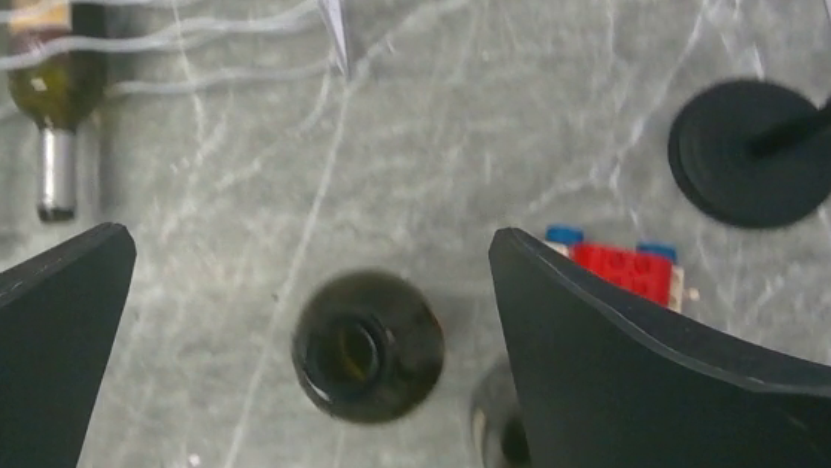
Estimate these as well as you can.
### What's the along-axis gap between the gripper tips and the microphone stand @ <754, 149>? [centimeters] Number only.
22

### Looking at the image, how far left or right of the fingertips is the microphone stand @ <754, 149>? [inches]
12 right

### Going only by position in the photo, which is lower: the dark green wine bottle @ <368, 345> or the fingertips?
the dark green wine bottle @ <368, 345>

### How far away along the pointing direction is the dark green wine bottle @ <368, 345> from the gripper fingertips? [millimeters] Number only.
6

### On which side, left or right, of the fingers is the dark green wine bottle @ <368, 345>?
right

